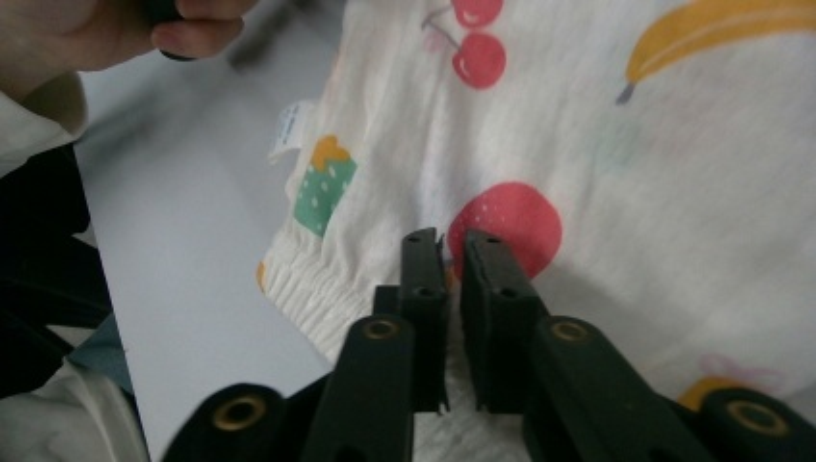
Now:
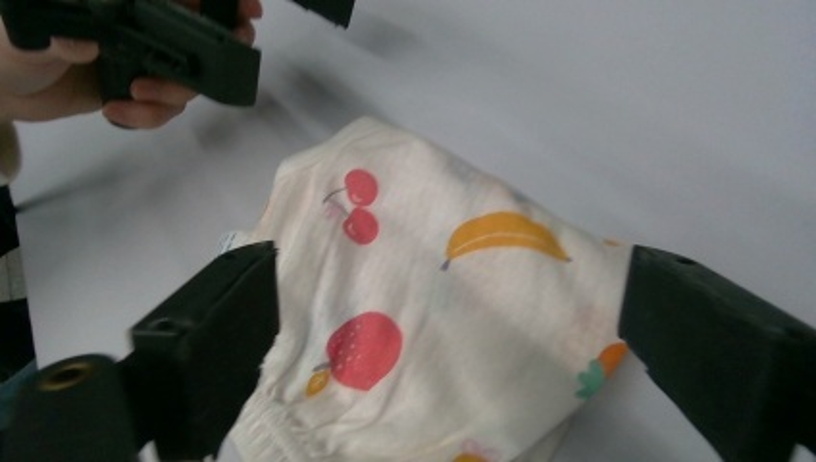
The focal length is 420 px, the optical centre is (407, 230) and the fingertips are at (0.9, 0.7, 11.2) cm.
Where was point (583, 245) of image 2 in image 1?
out of view
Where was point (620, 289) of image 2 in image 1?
out of view
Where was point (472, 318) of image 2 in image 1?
[681, 170]
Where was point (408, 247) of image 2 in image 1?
[555, 80]
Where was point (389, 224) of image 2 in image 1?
[523, 49]
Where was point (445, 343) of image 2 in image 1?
[631, 215]
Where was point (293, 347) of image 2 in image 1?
[400, 238]
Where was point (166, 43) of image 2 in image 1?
out of view
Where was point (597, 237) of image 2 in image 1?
out of view
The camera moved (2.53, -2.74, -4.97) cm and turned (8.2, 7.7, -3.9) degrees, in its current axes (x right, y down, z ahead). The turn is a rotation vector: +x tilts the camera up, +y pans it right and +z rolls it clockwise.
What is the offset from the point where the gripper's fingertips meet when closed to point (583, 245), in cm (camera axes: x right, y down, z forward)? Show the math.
In image 1: out of view, so can't triangulate
Depth ≈ 15.4 cm
Right of the camera = (x − centre x) × depth ÷ focal length = (583 − 407) × 15.4 ÷ 420 = 6.5 cm
Down from the camera = (y − centre y) × depth ÷ focal length = (245 − 230) × 15.4 ÷ 420 = 0.6 cm
From the fingertips = (right, down, depth) − fingertips = (6.5, 0.6, 15.4) − (0.9, 0.7, 11.2) = (5.6, -0.1, 4.2) cm
Between the fingers? no
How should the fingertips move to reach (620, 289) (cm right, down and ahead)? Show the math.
In image 1: out of view, so can't triangulate
Depth ≈ 14.9 cm
Right of the camera = (x − centre x) × depth ÷ focal length = (620 − 407) × 14.9 ÷ 420 = 7.6 cm
Down from the camera = (y − centre y) × depth ÷ focal length = (289 − 230) × 14.9 ÷ 420 = 2.1 cm
From the fingertips = (right, down, depth) − fingertips = (7.6, 2.1, 14.9) − (0.9, 0.7, 11.2) = (6.7, 1.4, 3.7) cm
Between the fingers? no
